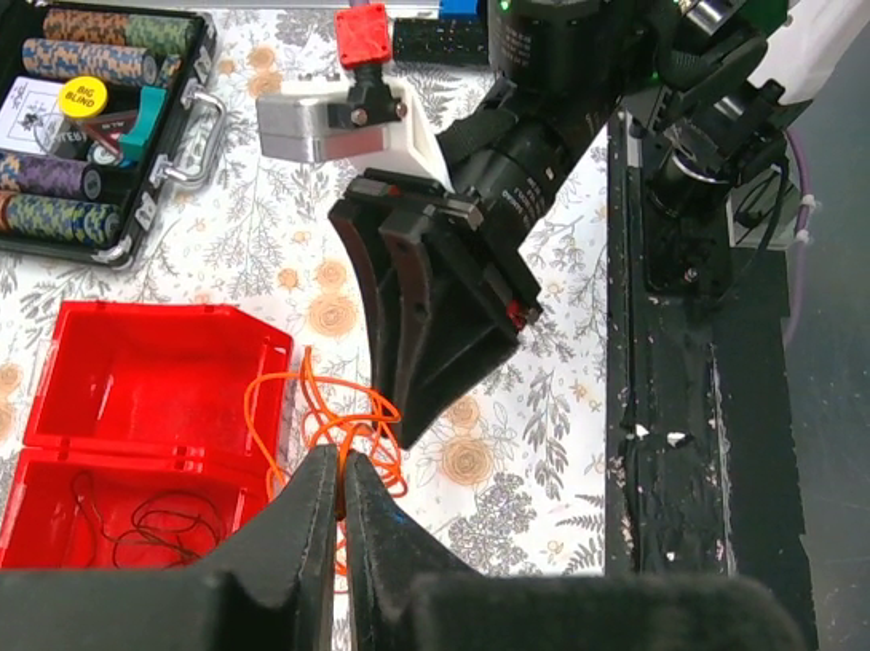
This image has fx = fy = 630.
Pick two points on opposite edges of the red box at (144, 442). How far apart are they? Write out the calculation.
Real size ≈ 17.6 cm
Edges: (29, 423), (265, 463)
Size in the image = √((265 − 29)² + (463 − 423)²) = 239 px
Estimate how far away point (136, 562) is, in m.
0.49
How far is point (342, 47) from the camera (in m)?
0.22
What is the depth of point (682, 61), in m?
0.28
